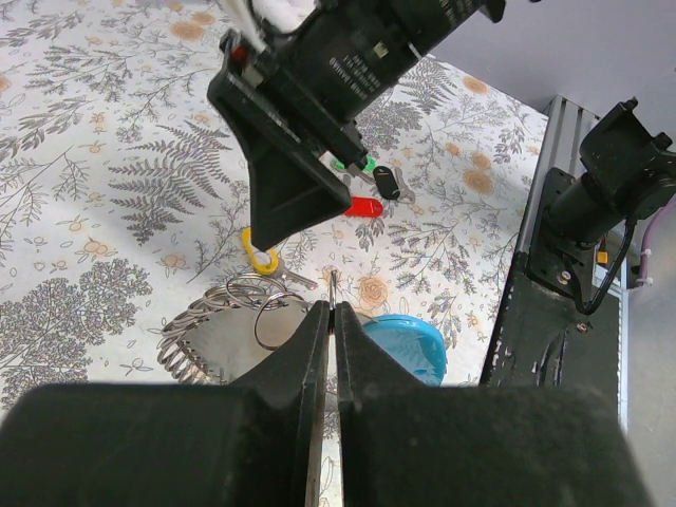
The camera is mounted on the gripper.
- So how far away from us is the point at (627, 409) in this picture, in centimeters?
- Estimated at 35.9 centimeters.
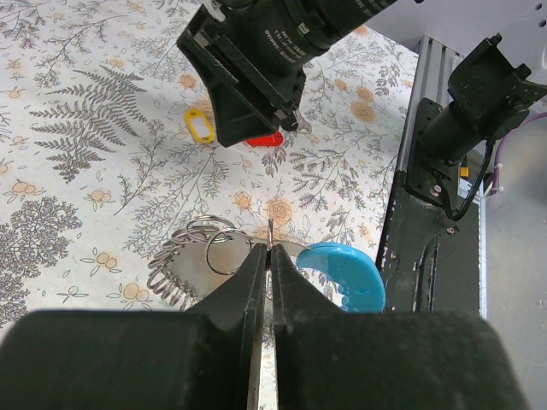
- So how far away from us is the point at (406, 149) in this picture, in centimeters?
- Estimated at 44.9 centimeters.
